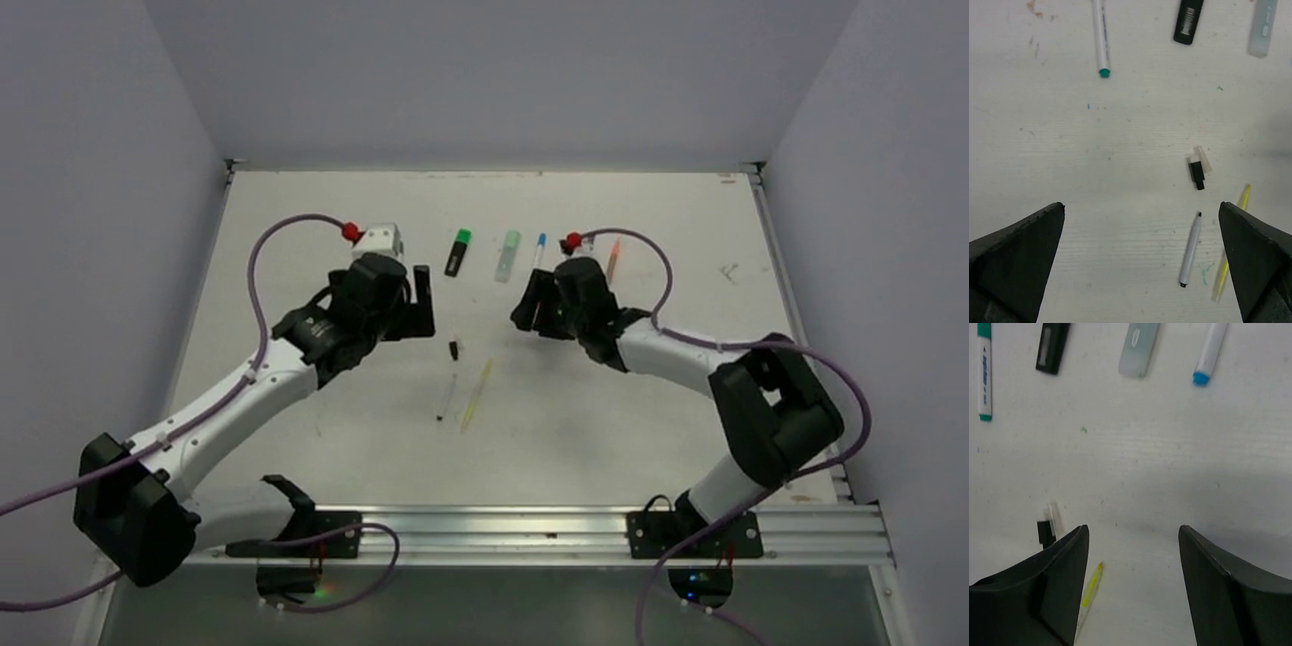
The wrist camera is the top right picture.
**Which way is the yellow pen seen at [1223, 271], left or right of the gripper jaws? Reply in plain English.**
To grasp the yellow pen seen at [1223, 271], the jaws have to slide right.

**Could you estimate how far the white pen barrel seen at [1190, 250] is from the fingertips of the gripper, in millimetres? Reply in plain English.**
The Euclidean distance from the gripper fingertips to the white pen barrel seen at [1190, 250] is 182 mm.

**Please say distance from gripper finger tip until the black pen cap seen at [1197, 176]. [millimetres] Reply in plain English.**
The Euclidean distance from the gripper fingertips to the black pen cap seen at [1197, 176] is 163 mm.

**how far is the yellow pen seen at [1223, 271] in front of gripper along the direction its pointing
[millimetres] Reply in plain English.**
Moving straight along its axis, the tool tip reaches the level of the yellow pen seen at [1223, 271] after 31 mm.

